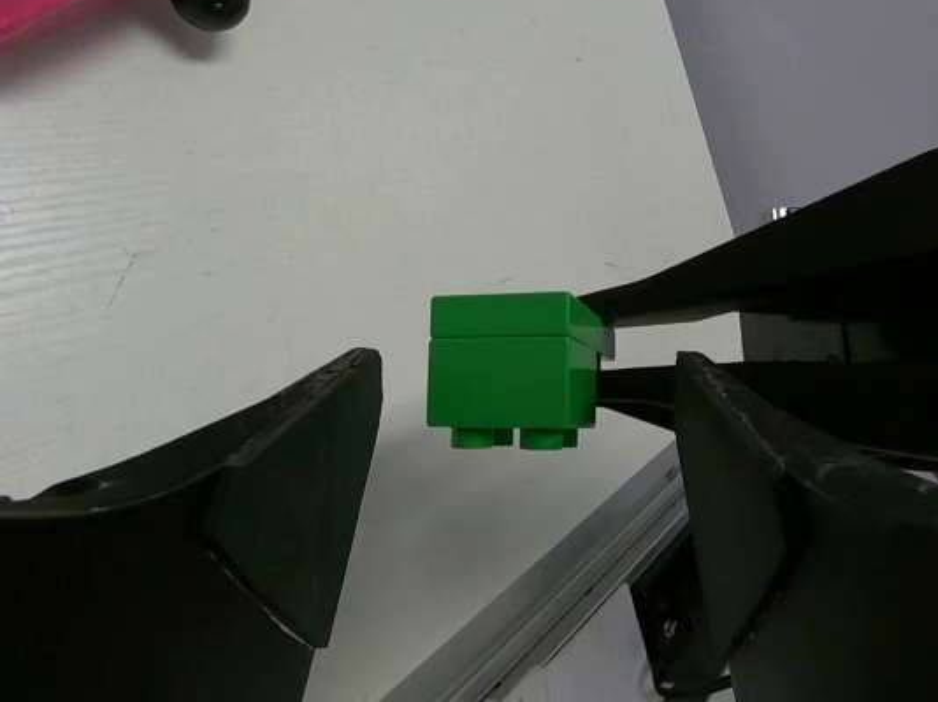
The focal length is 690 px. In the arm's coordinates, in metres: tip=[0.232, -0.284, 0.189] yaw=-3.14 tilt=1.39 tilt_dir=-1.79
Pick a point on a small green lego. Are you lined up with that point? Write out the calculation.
Small green lego: at (513, 358)
Where the gripper would land if it went straight down: (524, 365)
Gap right in the picture ≈ -0.002 m
Gap up in the picture ≈ 0.001 m
Picture right, in the arm's axes = (cos(yaw), sin(yaw)) = (cos(-3.14), sin(-3.14)) = (-1.000, -0.002)
Picture up, in the arm's axes = (-sin(yaw), cos(yaw)) = (0.002, -1.000)
Move = gap right × picture right + gap up × picture up = -0.002 × (-1.000, -0.002) + 0.001 × (0.002, -1.000) = (0.002, -0.001) m
Goal = tip + move = (0.232, -0.284) + (0.002, -0.001) = (0.234, -0.285) m
Length of the move = √(0.002² + (-0.001)²) = 0.002 m
Lined up (within 0.02 m)? 0.002 < 0.02, so yes
